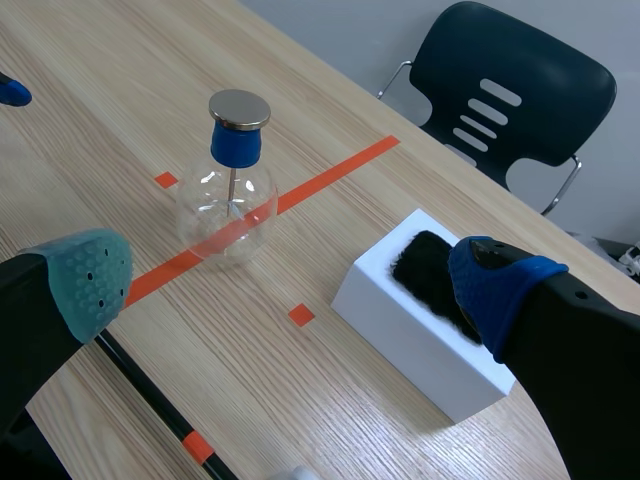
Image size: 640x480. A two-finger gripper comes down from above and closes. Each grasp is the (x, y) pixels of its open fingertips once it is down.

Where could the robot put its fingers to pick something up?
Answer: [[194, 143], [278, 154]]

